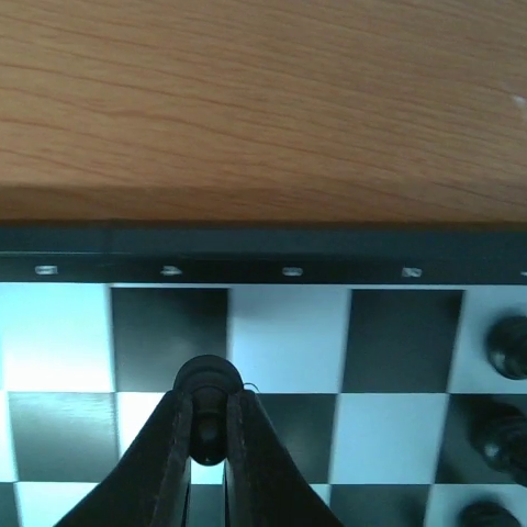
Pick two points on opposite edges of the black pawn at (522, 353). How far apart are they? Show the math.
Actual span ~ 1.6 cm
Endpoints: (522, 316), (522, 379)
Span in the image = 379 - 316 = 63 px
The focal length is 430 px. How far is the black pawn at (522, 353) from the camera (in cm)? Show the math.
Depth = focal length * actual span / span in the image = 430 * 1.6 / 63 = 10.9 cm
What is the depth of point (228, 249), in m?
0.112
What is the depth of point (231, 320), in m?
0.117
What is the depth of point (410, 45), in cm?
11.4
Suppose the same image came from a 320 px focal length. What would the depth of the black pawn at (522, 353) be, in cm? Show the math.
Depth = focal length * actual span / span in the image = 320 * 1.6 / 63 = 8.1 cm
